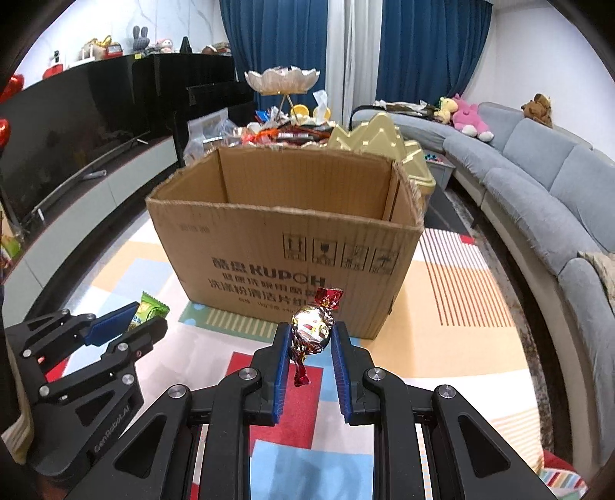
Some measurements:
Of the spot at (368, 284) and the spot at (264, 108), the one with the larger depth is the spot at (264, 108).
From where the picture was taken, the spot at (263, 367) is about 8.5 centimetres away.
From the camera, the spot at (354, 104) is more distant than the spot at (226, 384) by 204.9 centimetres.
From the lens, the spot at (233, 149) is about 27.8 centimetres away.
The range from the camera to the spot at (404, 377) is 21.5 centimetres.
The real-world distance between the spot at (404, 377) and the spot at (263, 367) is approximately 19.2 centimetres.
